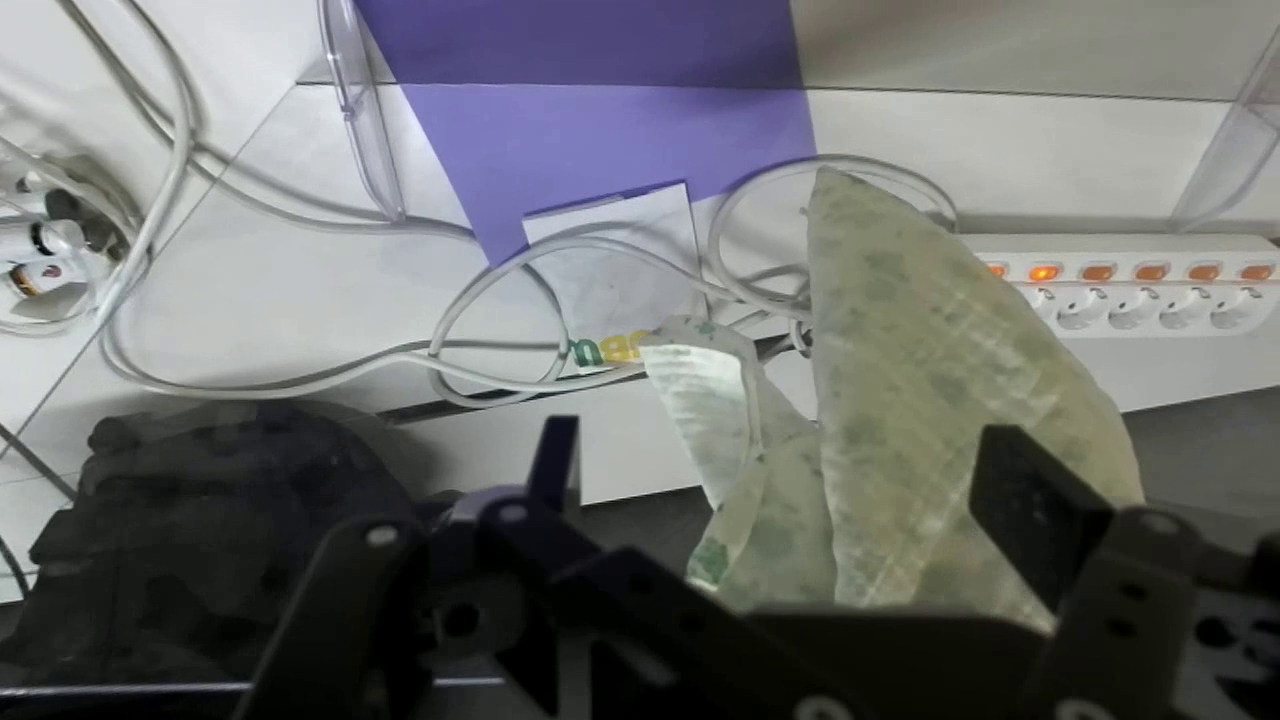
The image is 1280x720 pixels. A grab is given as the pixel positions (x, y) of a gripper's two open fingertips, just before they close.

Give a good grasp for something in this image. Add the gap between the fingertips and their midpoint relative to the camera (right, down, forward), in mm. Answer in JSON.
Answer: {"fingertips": [[676, 223], [748, 229]], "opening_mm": 56, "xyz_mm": [52, -105, 559]}

